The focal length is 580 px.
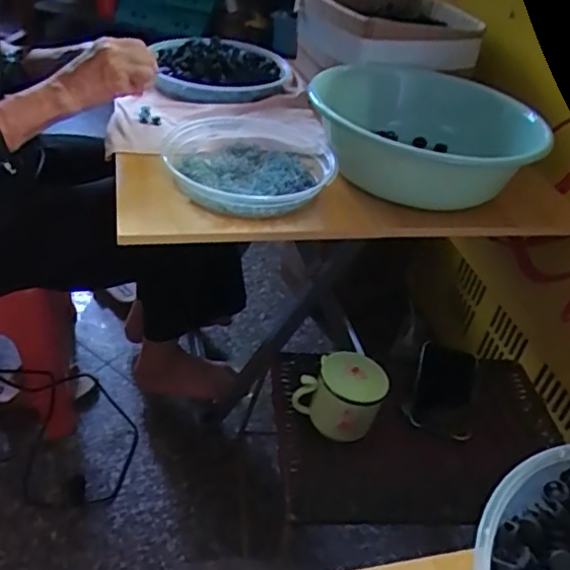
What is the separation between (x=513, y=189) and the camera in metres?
0.858

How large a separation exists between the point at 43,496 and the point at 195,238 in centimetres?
70.3

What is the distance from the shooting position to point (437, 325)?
4.876ft

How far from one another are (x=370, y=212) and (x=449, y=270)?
2.353ft

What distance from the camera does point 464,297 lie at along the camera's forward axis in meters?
1.370

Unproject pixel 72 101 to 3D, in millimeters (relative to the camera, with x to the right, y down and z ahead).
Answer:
(-382, -329, 1051)

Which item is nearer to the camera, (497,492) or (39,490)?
(497,492)

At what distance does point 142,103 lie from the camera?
120.9cm

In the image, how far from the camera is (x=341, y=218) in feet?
2.497

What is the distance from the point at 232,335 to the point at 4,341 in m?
0.588

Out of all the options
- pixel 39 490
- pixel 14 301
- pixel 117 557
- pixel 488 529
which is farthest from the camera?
pixel 14 301

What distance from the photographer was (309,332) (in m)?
1.633

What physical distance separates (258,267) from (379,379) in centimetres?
130.8

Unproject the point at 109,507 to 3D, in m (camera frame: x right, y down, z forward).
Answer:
(-0.330, 0.417, 1.096)

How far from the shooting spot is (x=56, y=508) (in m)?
1.090

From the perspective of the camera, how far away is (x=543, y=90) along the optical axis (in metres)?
1.042

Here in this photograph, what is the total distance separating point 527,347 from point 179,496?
28.67 inches

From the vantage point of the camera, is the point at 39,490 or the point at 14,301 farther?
the point at 14,301

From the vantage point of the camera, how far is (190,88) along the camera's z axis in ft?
4.094

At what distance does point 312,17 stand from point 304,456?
84.2cm

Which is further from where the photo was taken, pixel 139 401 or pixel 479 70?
pixel 139 401

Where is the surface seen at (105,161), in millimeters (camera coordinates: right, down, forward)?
(-317, -218, 1035)

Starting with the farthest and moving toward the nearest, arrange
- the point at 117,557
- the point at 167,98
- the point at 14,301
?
the point at 14,301, the point at 167,98, the point at 117,557
